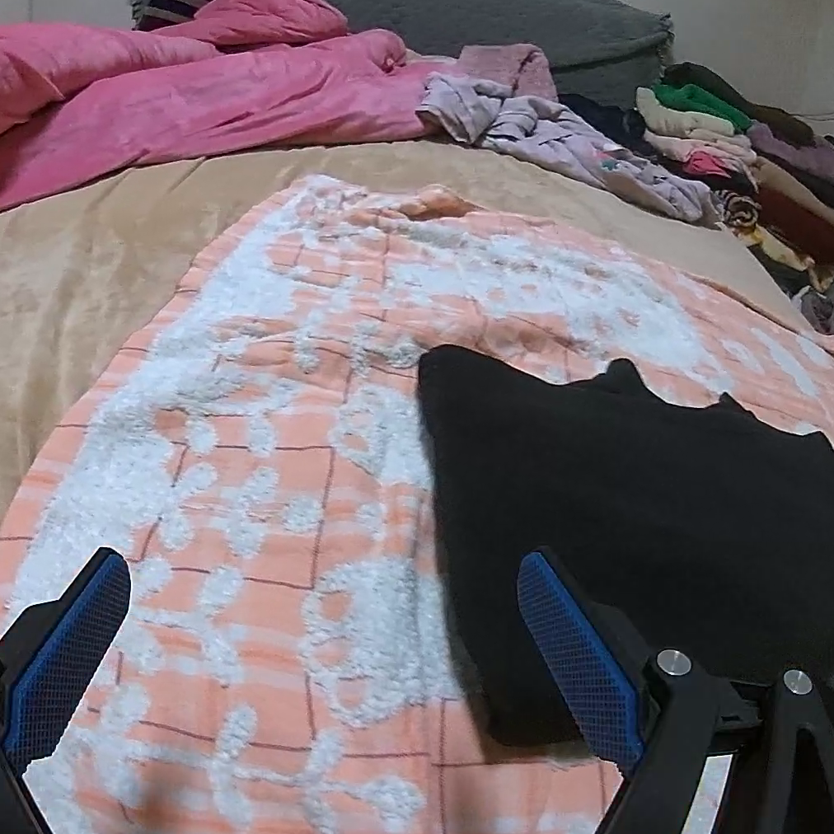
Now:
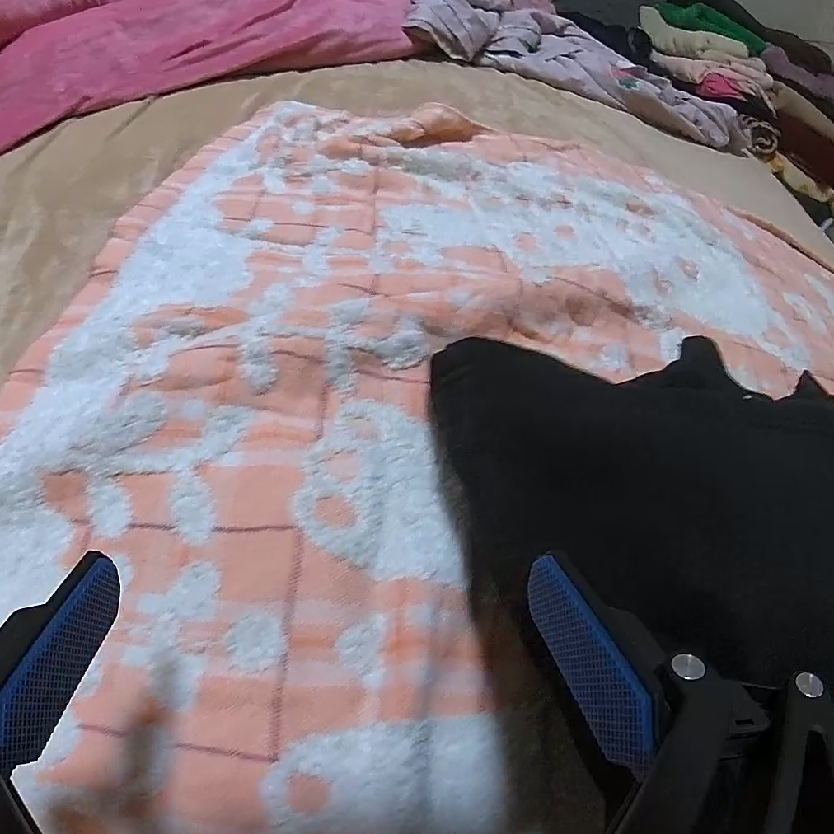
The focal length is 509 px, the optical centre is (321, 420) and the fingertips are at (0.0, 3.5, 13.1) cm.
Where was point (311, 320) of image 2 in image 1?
[342, 331]
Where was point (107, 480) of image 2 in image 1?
[201, 417]
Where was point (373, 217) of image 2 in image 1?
[384, 271]
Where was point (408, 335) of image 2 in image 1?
[405, 346]
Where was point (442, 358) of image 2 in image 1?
[426, 358]
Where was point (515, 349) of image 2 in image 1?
[475, 354]
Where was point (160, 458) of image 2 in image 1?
[239, 407]
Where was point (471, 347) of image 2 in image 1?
[446, 351]
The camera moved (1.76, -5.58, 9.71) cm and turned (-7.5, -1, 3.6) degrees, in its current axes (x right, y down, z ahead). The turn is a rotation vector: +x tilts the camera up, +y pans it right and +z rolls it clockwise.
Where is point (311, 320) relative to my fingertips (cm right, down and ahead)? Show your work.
Same point in image 1: (342, 331)
Lens distortion: small
Corrected for the turn = (342, 331) rotated by (7.5, 1, -3.6) degrees = (344, 259)
Disparity in y = 259 - 320 = -61 px
Pixels from centre = 259 - 420 = -161 px
Depth = (focal length * move down - pixels from centre * move ahead) / disparity = (509 * (-5.58) - (-161) * 9.71) / (-61) = (-2840.22 - (-1563.31)) / (-61) = -1276.91 / (-61) = 20.9 cm
Right of the camera = (x - centre x) * depth / focal length = (311 - 321) * 20.9 / 509 = -0.4 cm
Down from the camera = (y - centre y) * depth / focal length = (320 - 420) * 20.9 / 509 = -4.1 cm
From the fingertips = (right, down, depth) - fingertips = (-0.4, -4.1, 20.9) - (0.0, 3.5, 13.1) = (-0.4, -7.6, 7.8) cm
Would the fingertips close on that exact spot? no
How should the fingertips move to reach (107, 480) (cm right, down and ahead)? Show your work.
Same point in image 1: (201, 417)
Lens distortion: small
Corrected for the turn = (201, 417) rotated by (7.5, 1, -3.6) degrees = (207, 357)
Disparity in y = 357 - 480 = -123 px
Pixels from centre = 357 - 420 = -63 px
Depth = (focal length * move down - pixels from centre * move ahead) / disparity = (509 * (-5.58) - (-63) * 9.71) / (-123) = (-2840.22 - (-611.73)) / (-123) = -2228.49 / (-123) = 18.1 cm
Right of the camera ~ -8.2 cm
Down from the camera ~ 2.3 cm
From the fingertips = (right, down, depth) - fingertips = (-8.2, 2.3, 18.1) - (0.0, 3.5, 13.1) = (-8.2, -1.2, 5.0) cm
Would the fingertips close on that exact spot? no
